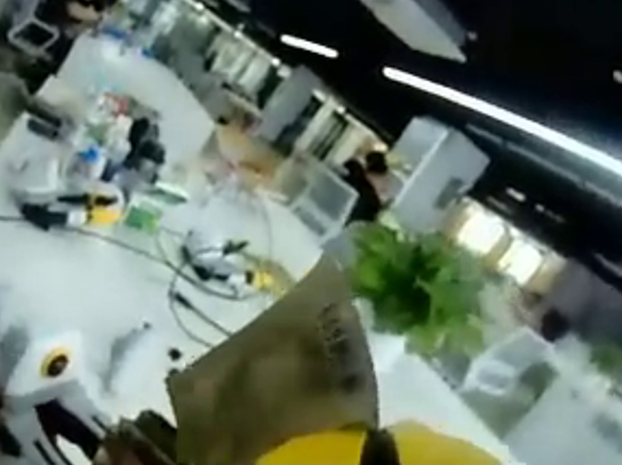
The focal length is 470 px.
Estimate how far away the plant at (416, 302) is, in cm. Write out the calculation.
True span ≈ 25.4 cm
Endpoints: (416, 234), (416, 350)
Span in pixels = 350 - 234 = 116 px
Depth = focal length · true span / span in pixels = 470 · 25.4 / 116 = 102.9 cm
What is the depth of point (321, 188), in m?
3.748
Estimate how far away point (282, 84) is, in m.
6.062
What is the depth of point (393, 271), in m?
0.952
